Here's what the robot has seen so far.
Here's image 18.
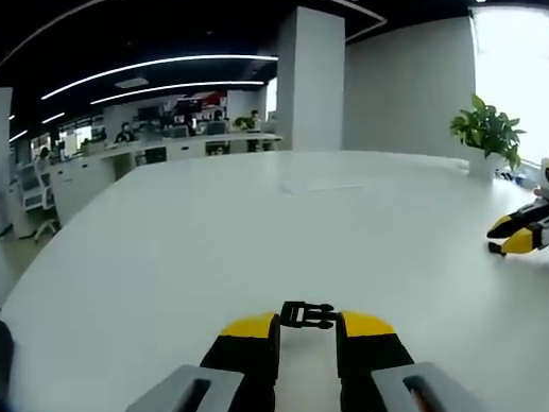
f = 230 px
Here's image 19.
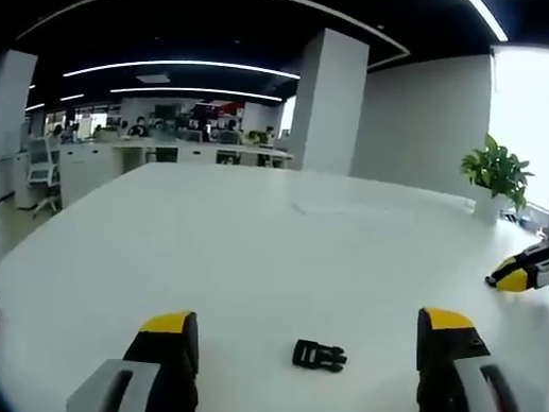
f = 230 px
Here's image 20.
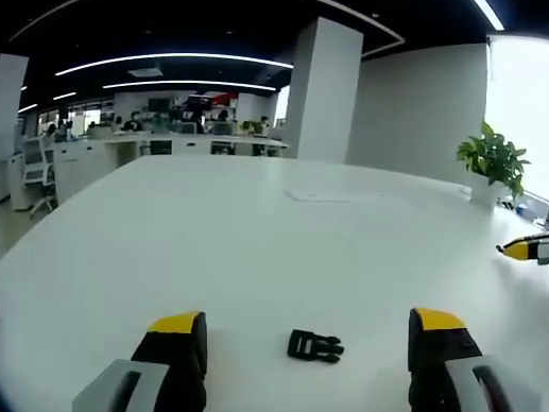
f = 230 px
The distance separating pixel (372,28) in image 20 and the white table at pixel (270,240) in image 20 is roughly 354 cm.
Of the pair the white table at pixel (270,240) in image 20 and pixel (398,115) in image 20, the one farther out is pixel (398,115) in image 20.
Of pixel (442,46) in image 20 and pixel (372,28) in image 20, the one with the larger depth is pixel (372,28) in image 20.
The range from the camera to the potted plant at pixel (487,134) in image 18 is 56 cm.
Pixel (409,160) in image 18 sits 84 cm from the camera.
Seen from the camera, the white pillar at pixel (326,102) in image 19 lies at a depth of 249 cm.
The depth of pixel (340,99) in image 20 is 254 cm.
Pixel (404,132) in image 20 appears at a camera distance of 264 cm.
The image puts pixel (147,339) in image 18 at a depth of 11 cm.
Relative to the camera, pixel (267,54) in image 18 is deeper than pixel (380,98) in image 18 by 119 cm.
